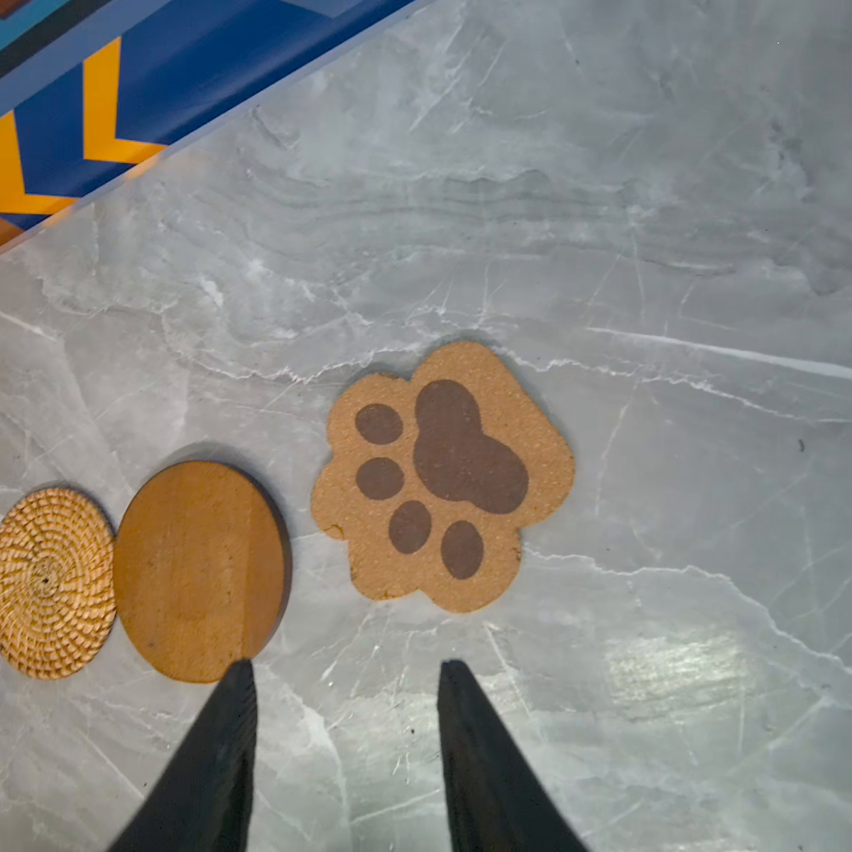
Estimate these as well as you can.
L/R of the paw coaster at 449,468 w.r.t. gripper ... right
the plain brown coaster at 203,548 horizontal side vs hand ... left
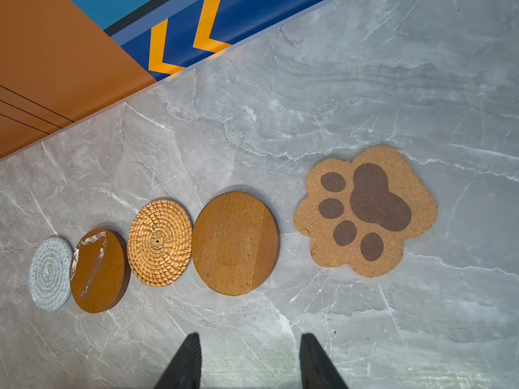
L/R of the plain brown coaster at 235,244 w.r.t. gripper ... left
the paw coaster at 368,205 horizontal side vs hand ... right
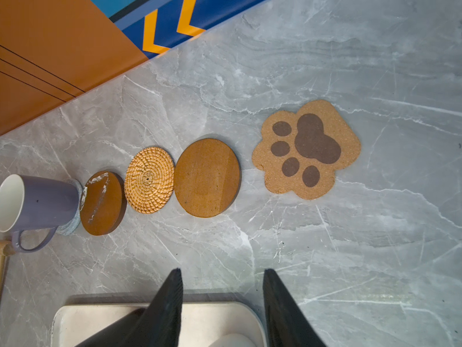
L/R of the paw coaster at 310,145 w.r.t. gripper ... right
the mug at 35,203 horizontal side vs hand ... left
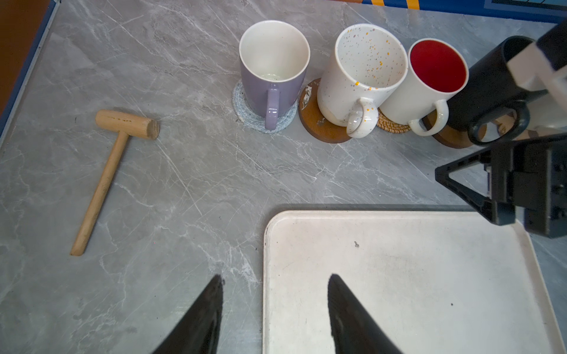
L/R of the glossy brown coaster at 329,133 w.r.t. gripper ... right
the wooden mallet at 125,123 horizontal side vs hand ... left
